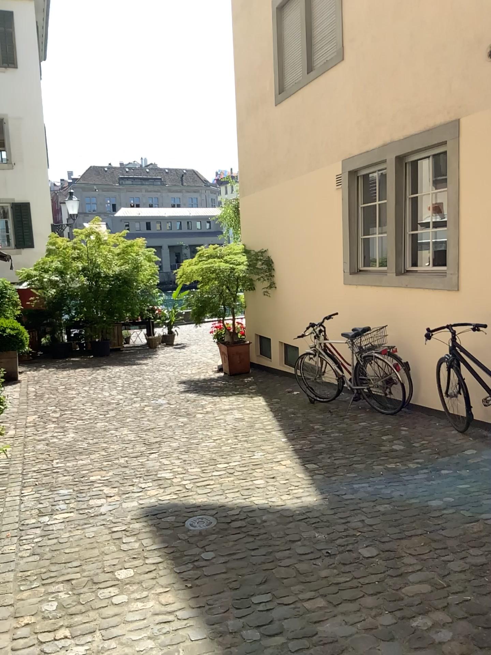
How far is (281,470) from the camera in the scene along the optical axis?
13.4ft

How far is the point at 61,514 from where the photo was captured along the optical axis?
3.42 metres

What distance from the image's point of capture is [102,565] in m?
2.74

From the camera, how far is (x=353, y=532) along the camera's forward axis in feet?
9.84

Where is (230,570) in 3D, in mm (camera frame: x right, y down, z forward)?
(-79, 1180, 2633)

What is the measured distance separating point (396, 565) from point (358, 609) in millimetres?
429

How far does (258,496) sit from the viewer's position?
357 centimetres

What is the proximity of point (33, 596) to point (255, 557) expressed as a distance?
105 cm

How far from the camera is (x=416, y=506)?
3.33m

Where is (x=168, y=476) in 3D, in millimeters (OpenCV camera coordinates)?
(-569, 1100, 4000)

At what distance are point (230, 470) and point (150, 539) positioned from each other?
3.82 feet

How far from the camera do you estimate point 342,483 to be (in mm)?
3781

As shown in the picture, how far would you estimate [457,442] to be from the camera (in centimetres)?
464

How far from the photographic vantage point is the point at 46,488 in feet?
12.7

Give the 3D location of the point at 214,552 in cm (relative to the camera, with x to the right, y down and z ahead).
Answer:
(-16, 117, 281)
